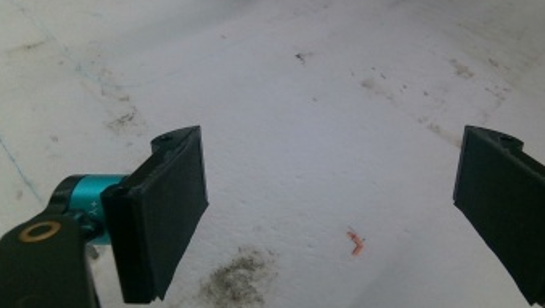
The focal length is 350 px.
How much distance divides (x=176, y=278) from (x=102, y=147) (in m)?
0.083

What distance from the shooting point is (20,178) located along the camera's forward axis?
0.564 ft

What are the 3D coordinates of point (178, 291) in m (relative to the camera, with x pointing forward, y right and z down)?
(0.141, -0.036, 0.053)

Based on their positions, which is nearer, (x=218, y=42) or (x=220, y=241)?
(x=220, y=241)

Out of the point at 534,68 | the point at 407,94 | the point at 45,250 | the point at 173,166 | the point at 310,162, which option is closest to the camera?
the point at 45,250

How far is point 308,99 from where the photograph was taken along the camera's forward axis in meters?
0.215

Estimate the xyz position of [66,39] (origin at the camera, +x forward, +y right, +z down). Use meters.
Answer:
(0.244, -0.138, -0.077)

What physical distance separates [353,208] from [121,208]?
11.9cm

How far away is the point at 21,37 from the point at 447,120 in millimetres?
283

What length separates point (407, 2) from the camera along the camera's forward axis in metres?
0.303

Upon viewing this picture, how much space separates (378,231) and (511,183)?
0.086 meters

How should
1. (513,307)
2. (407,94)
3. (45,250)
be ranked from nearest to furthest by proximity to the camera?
(45,250) < (513,307) < (407,94)

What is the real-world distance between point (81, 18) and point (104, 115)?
0.108m

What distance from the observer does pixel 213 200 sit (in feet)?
0.549

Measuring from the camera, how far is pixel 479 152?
0.092m

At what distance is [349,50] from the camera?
0.250m

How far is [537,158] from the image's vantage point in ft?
0.624

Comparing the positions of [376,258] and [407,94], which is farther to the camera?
[407,94]

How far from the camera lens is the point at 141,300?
0.077 metres

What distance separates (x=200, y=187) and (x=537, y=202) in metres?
0.083

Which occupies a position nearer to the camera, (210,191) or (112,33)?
(210,191)

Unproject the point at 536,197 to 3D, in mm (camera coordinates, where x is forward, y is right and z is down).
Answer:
(71, 57, 9)

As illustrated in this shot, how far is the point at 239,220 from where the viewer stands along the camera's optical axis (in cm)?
16.1
